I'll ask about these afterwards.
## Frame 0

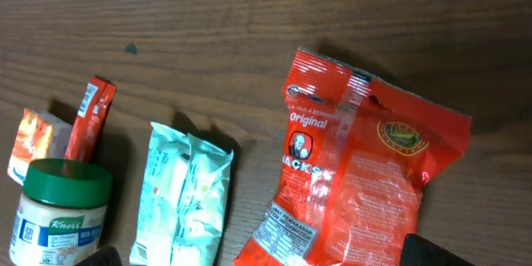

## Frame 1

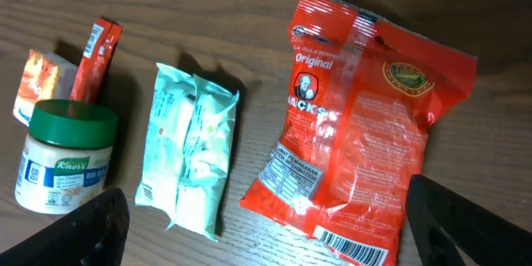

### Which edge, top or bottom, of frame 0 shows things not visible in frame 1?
top

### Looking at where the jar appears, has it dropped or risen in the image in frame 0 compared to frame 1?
dropped

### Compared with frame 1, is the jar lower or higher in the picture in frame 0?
lower

